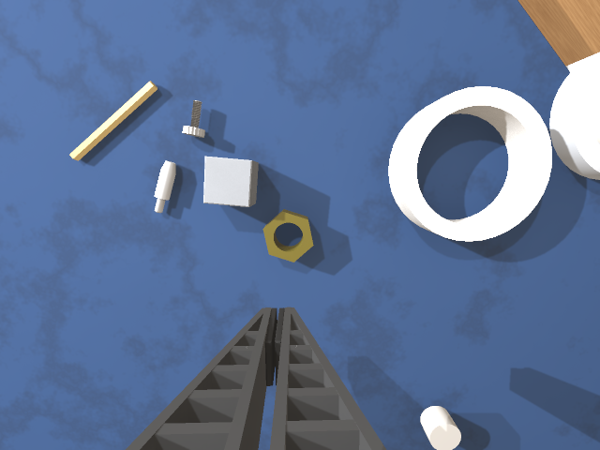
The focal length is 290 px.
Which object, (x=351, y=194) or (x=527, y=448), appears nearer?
(x=351, y=194)

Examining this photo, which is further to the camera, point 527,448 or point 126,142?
point 527,448

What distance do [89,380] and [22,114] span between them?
0.210 meters

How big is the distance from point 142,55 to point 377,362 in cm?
28.7

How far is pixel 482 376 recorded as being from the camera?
9.48 inches

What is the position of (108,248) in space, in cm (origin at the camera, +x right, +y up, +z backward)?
(-14.6, -1.8, -22.4)

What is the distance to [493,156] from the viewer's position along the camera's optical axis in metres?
0.213

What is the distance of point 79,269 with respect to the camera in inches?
8.93

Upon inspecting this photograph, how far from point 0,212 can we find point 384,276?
293 mm

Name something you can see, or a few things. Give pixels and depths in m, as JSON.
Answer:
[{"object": "cube", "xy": [230, 181], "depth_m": 0.187}, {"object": "bolt", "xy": [195, 122], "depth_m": 0.201}, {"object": "plug", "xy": [164, 185], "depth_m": 0.207}, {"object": "nut", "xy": [282, 248], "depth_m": 0.211}, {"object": "cap", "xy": [440, 428], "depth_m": 0.227}]

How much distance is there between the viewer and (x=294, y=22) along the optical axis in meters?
0.199

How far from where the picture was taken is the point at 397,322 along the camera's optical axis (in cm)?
23.4

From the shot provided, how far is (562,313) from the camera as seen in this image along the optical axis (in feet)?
0.762

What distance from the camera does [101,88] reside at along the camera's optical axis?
206 millimetres

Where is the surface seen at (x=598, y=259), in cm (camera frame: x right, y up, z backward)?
(22.8, -2.6, -22.5)

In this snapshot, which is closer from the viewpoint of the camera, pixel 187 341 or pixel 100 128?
pixel 100 128

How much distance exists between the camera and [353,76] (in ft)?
0.671

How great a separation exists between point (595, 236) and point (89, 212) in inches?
14.99
